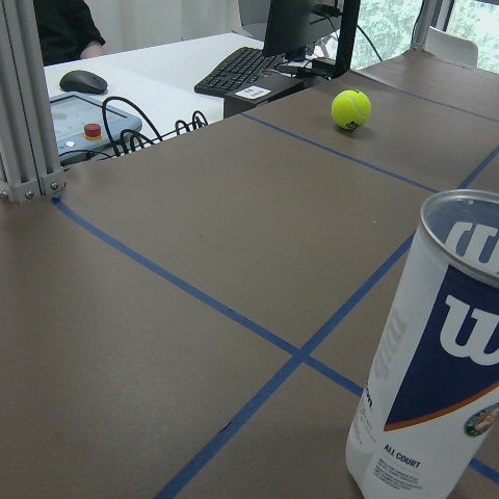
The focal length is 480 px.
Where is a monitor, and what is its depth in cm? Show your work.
Position in the image: (297, 23)
Opposite edges: (266, 26), (353, 39)
Apparent size = √((353 - 266)² + (39 - 26)²) = 88 px
Real size ≈ 18.7 cm
Distance = focal length × real size / apparent size = 480 × 18.7 / 88 = 102.0 cm
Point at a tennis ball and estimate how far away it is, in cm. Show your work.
Position in the image: (350, 106)
Opposite edges: (351, 89), (351, 130)
Apparent size = 130 - 89 = 41 px
Real size ≈ 6.5 cm
Distance = focal length × real size / apparent size = 480 × 6.5 / 41 = 76.1 cm
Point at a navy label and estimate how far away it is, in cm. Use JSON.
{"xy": [484, 330], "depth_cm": 21.5}
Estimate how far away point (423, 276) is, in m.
0.228
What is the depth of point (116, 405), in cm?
34.4
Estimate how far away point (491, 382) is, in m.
0.231
